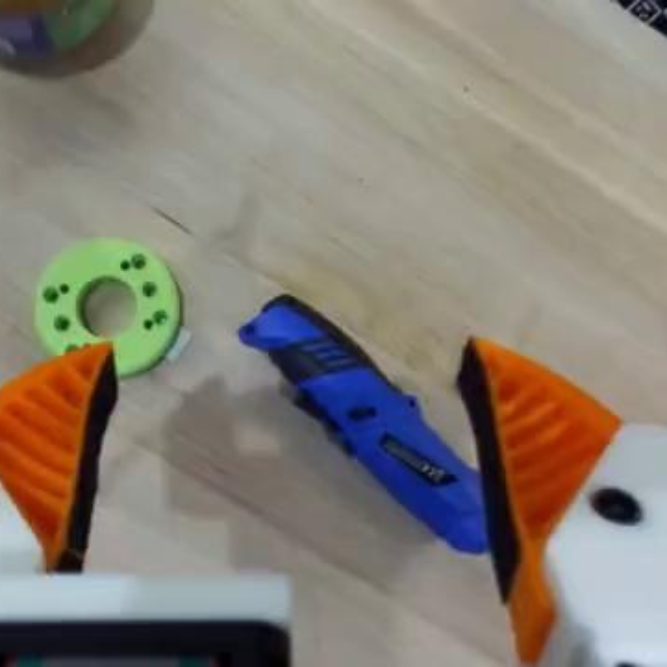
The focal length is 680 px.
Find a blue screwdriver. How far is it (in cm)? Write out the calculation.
Pixel: (371, 430)
Edges: (350, 454), (408, 392)
Span in pixels = √((408 − 350)² + (454 − 392)²) = 85 px
Real span ≈ 5.3 cm
Depth = focal length × real span / span in pixels = 680 × 5.3 / 85 = 42.4 cm
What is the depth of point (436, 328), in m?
0.466
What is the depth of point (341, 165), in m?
0.471
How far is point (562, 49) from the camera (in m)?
0.498
